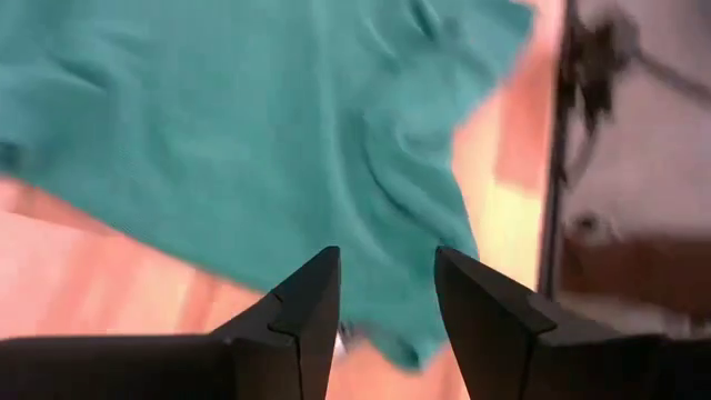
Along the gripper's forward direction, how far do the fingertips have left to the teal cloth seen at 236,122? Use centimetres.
Approx. 12.6 cm.
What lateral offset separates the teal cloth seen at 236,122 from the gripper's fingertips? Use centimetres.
Left 8.6 cm.
